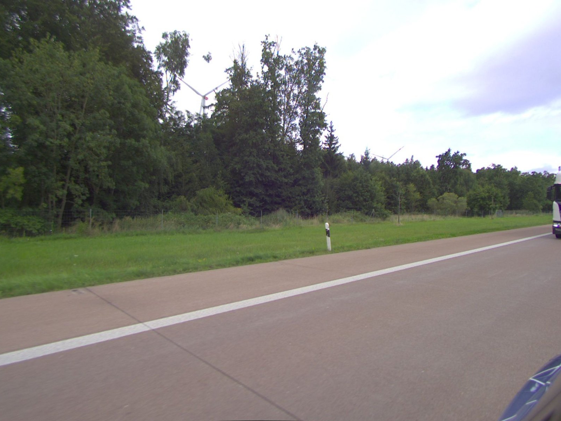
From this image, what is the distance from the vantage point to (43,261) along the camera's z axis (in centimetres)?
1298

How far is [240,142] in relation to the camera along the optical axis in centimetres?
4668

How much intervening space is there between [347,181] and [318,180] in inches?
308

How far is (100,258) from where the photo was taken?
13.7 metres

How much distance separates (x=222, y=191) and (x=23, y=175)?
21.5 m

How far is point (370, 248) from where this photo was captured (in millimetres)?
12991

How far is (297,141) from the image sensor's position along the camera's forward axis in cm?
5322

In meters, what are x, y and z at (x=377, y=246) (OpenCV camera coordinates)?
(3.77, 1.35, 13.85)

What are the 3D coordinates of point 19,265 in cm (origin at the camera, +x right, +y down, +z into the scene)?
(-936, 190, 1201)

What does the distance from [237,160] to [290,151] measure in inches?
444

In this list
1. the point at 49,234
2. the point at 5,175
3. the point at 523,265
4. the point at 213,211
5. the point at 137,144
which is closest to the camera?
the point at 523,265

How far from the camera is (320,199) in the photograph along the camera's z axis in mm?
50731

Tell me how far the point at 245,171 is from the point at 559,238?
113 feet

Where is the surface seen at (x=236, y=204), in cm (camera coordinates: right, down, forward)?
(-613, -89, 4842)

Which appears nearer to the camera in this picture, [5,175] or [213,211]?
[5,175]

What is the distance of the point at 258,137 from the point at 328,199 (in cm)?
1419

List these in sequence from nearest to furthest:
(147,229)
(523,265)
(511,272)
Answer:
(511,272) < (523,265) < (147,229)

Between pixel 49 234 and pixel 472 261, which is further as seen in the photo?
pixel 49 234

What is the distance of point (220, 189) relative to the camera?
39.8 meters

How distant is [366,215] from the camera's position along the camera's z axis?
53.2 metres

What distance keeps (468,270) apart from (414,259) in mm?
1827

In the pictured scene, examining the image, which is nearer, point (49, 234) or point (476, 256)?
point (476, 256)

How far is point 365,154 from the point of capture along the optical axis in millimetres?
69635
